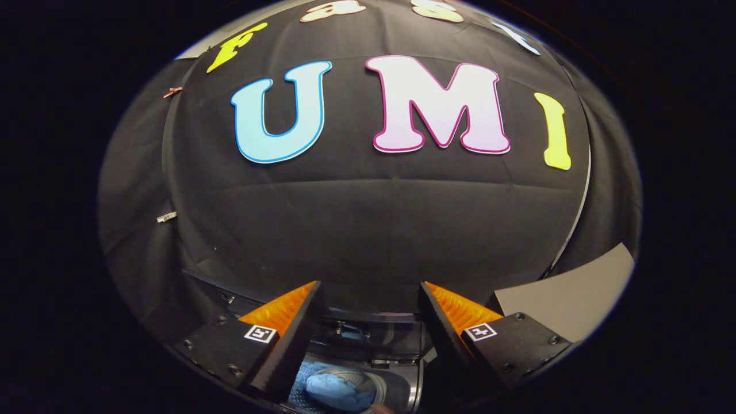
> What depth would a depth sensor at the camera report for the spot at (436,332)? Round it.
9cm
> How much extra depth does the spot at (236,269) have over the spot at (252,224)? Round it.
10cm
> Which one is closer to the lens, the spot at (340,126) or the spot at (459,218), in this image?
the spot at (340,126)
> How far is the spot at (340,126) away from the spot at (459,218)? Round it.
40cm
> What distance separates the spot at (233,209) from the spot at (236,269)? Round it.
34cm
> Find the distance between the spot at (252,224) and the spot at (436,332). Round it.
61cm
